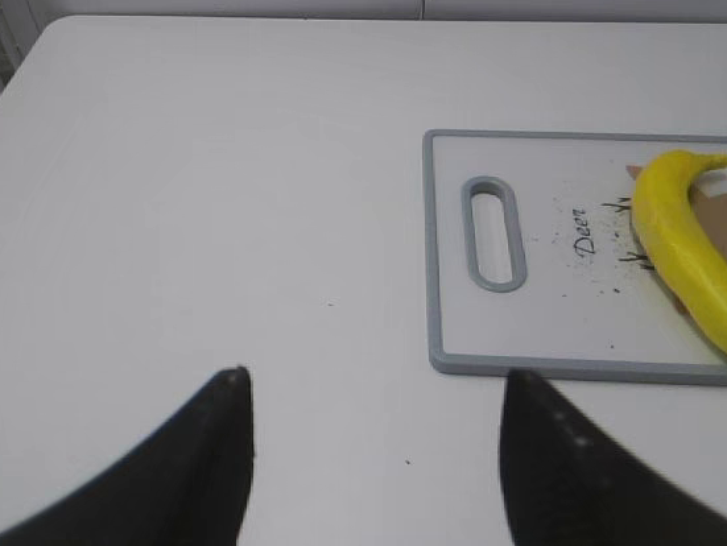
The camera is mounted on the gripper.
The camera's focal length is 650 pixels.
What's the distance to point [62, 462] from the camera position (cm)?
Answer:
36.5
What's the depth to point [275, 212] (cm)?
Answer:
48.7
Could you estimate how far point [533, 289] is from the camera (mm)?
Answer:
434
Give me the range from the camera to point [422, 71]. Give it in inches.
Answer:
23.9
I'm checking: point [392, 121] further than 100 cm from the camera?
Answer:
Nope.
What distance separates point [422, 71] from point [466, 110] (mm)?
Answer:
69
